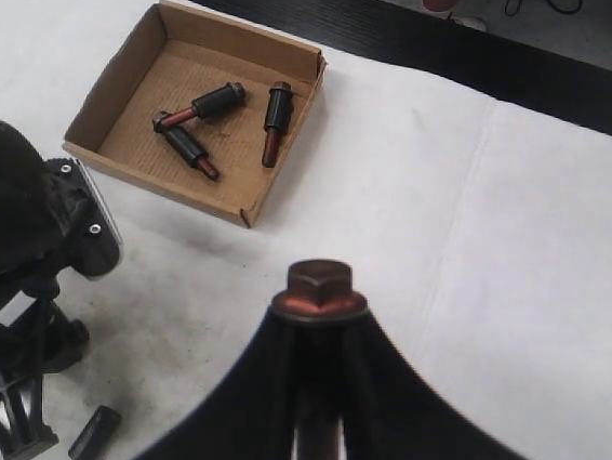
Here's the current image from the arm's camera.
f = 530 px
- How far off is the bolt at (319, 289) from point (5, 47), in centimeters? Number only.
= 50.0
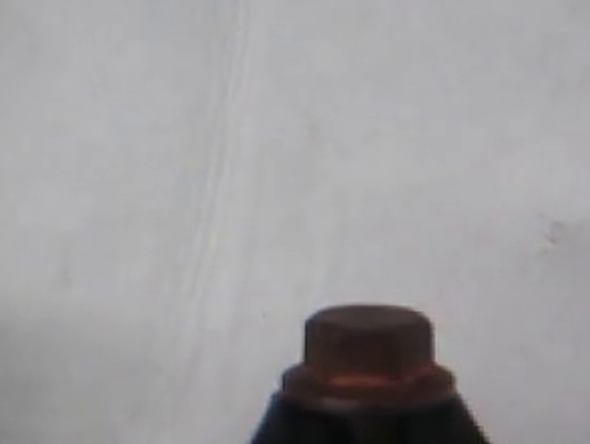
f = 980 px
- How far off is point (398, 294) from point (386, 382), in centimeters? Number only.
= 28.4
